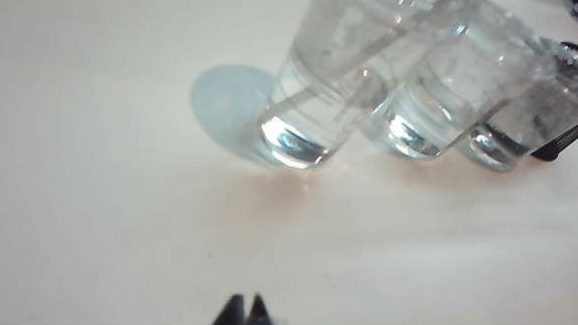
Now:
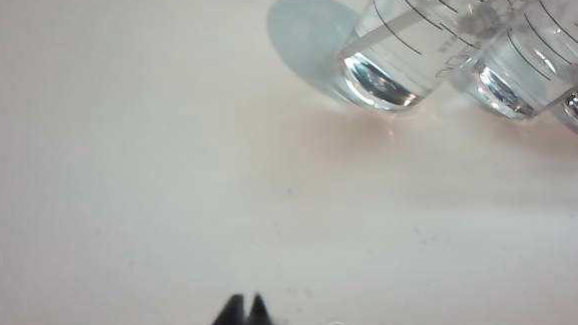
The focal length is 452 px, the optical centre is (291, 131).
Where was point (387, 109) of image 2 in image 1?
[302, 166]
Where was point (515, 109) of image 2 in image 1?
[420, 151]
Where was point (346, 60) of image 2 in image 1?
[263, 126]
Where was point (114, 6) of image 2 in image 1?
[46, 101]
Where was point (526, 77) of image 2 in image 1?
[425, 125]
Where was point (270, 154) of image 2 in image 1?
[191, 223]
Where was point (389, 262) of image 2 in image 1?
[300, 310]
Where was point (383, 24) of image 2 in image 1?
[287, 98]
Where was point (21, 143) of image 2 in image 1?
out of view
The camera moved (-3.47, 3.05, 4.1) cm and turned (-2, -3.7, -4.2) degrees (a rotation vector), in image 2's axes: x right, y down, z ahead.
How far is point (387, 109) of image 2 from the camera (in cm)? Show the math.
Match in image 1: (302, 166)
Lens distortion: small
With the camera's turn undone = (302, 166) rotated by (2, 3.7, 4.2) degrees = (329, 152)
Parallax in x = 329 - 387 = -58 px
Pixels from centre = 329 - 291 = 38 px
Depth = (focal length * move right - pixels from centre * move ahead) / parallax = (452 * (-3.47) - 38 * 4.1) / (-58) = (-1568.44 - 155.8) / (-58) = -1724.24 / (-58) = 29.7 cm
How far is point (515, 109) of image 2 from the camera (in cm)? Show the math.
Match in image 1: (420, 151)
Lens distortion: small
With the camera's turn undone = (420, 151) rotated by (2, 3.7, 4.2) degrees = (451, 146)
Parallax in x = 451 - 515 = -64 px
Pixels from centre = 451 - 291 = 160 px
Depth = (focal length * move right - pixels from centre * move ahead) / parallax = (452 * (-3.47) - 160 * 4.1) / (-64) = (-1568.44 - 656) / (-64) = -2224.44 / (-64) = 34.8 cm
